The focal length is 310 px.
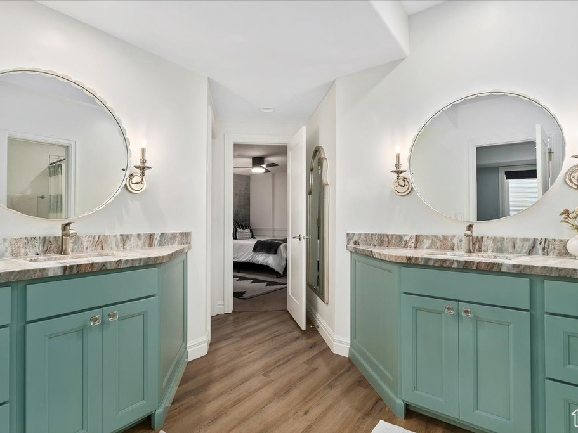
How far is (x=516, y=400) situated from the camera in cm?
154

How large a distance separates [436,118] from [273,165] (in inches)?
196

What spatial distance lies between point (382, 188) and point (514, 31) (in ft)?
4.08

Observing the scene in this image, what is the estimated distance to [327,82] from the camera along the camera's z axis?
110 inches

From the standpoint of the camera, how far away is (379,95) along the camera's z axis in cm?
252

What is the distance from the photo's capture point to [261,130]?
386 centimetres

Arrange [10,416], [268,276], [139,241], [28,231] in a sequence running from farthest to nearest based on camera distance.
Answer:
[268,276] > [139,241] > [28,231] > [10,416]

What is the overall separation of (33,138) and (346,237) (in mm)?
2230

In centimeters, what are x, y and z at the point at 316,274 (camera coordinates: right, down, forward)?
(30, 65, 350)

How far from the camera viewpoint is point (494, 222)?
207 centimetres

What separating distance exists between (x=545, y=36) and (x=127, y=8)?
97.4 inches

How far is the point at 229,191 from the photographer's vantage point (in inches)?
147

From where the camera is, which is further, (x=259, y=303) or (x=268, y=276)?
(x=268, y=276)

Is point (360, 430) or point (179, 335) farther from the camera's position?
point (179, 335)

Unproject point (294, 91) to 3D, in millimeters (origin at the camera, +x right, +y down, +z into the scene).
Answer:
(48, -1189, 2990)

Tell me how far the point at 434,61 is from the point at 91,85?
2321 mm

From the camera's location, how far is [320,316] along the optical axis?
3.23 meters

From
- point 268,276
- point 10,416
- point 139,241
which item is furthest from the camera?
point 268,276

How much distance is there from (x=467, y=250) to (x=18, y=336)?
238cm

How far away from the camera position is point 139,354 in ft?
5.15

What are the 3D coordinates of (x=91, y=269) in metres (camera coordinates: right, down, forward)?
(-0.88, 0.24, 1.36)

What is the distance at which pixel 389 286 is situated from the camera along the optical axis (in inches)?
78.1

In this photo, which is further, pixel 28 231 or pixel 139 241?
pixel 139 241
